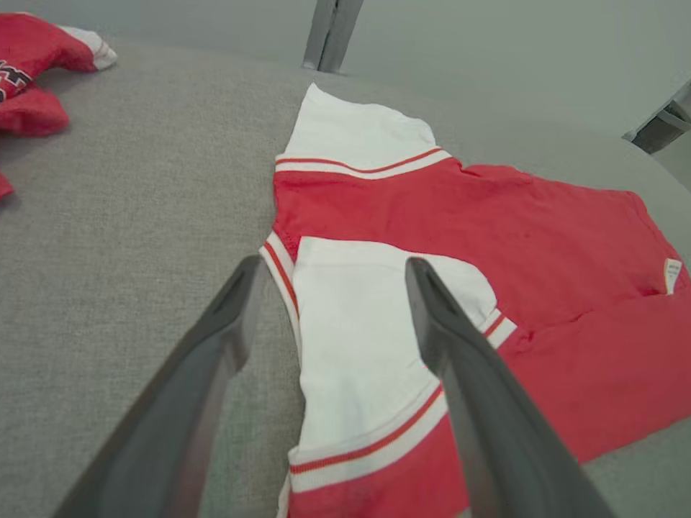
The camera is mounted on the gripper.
For the spot at (466, 26) versus the spot at (288, 111), the deeper object is the spot at (466, 26).
In camera coordinates, the spot at (333, 326) has a depth of 7.6 inches.
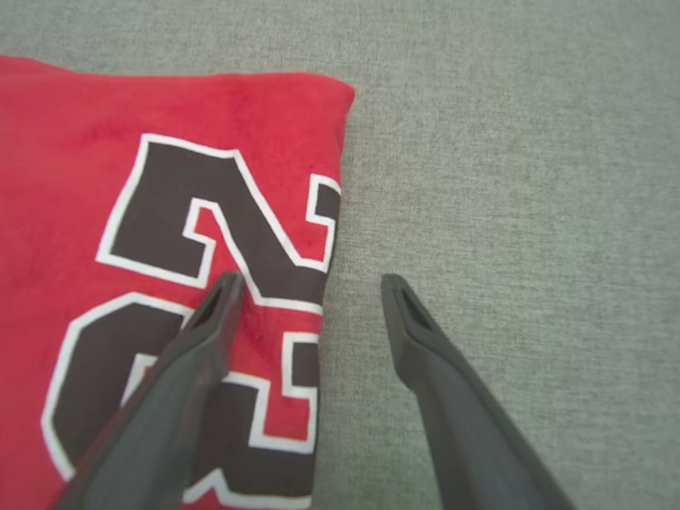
For the spot at (515, 297) versus the spot at (124, 305), the deeper object is the spot at (515, 297).
In camera coordinates, the spot at (662, 443) has a depth of 4.4 inches.
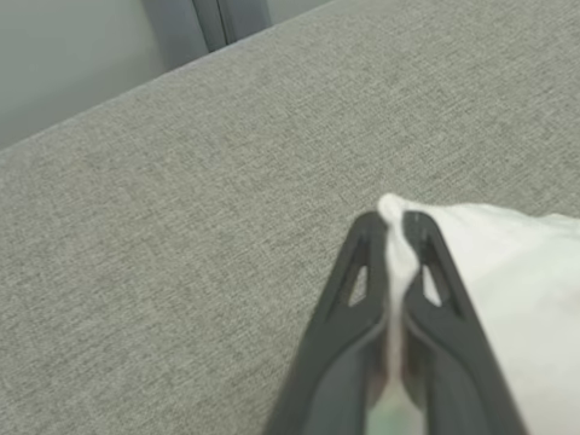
For the spot at (179, 173) versus the spot at (103, 358), the deeper object is the spot at (179, 173).
In camera coordinates, the spot at (366, 71) has a depth of 8.9 inches.
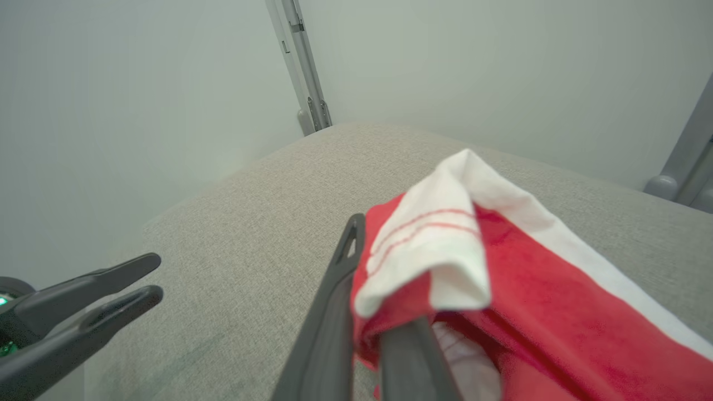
For the spot at (271, 236) versus the spot at (204, 216), the deeper object is the spot at (204, 216).
In camera coordinates, the spot at (324, 164) has a depth of 15.2 inches.
